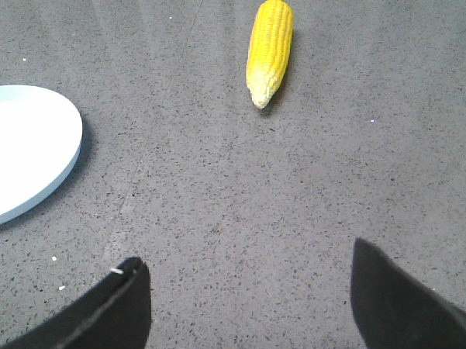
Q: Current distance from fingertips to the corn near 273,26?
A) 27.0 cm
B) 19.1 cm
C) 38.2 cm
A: C
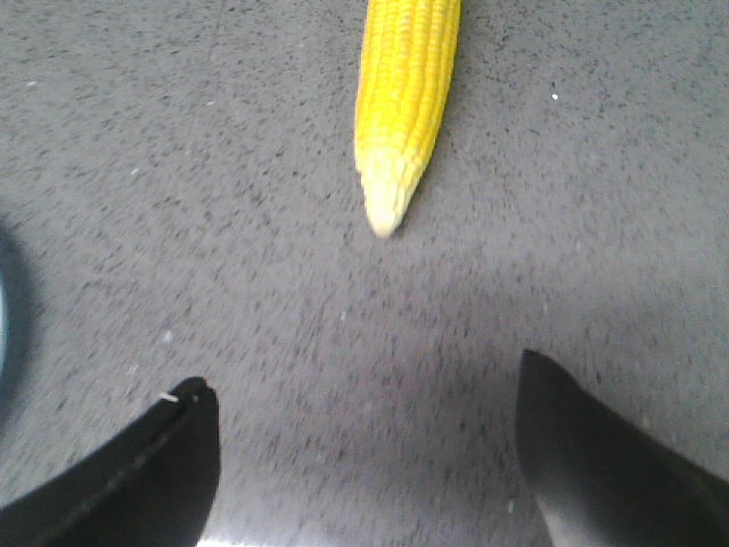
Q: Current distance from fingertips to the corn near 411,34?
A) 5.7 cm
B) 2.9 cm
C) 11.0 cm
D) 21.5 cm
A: D
